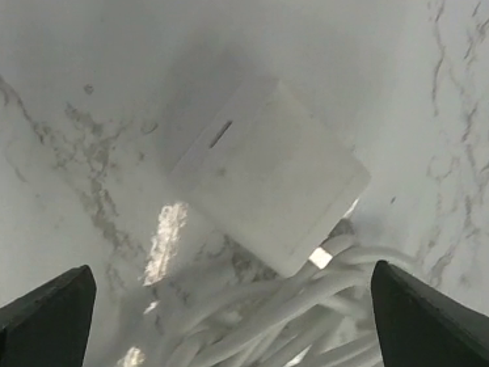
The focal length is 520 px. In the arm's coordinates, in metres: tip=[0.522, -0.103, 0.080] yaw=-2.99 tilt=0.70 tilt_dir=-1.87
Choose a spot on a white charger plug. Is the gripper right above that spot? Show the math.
White charger plug: pixel (260, 167)
Where the gripper would land: (177, 221)
Error right in the image ≈ 0.022 m
Error up in the image ≈ 0.026 m
Image right, in the arm's axes = (cos(yaw), sin(yaw)) = (cos(-2.99), sin(-2.99)) = (-0.989, -0.151)
Image up, in the arm's axes = (-sin(yaw), cos(yaw)) = (0.151, -0.989)
Move = error right × image right + error up × image up = 0.022 × (-0.989, -0.151) + 0.026 × (0.151, -0.989) = (-0.018, -0.029) m
Goal = tip + move = (0.522, -0.103) + (-0.018, -0.029) = (0.504, -0.132) m
Length of the move = √((-0.018)² + (-0.029)²) = 0.034 m
Lined up (within 0.02 m)? 0.034 ≥ 0.02, so no
